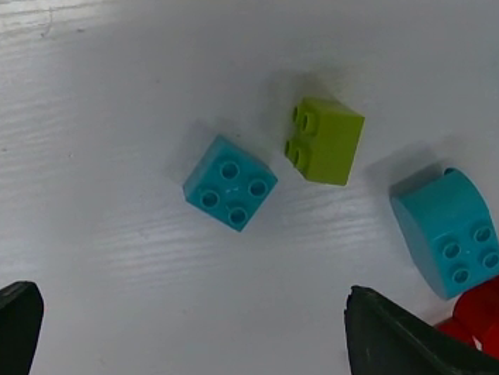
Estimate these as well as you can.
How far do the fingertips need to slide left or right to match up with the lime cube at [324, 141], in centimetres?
6 centimetres right
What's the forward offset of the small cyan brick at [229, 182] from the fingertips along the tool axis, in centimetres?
~10 centimetres
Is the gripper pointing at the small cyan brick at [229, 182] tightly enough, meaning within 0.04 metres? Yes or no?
no
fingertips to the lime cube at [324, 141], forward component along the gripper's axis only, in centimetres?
~10 centimetres
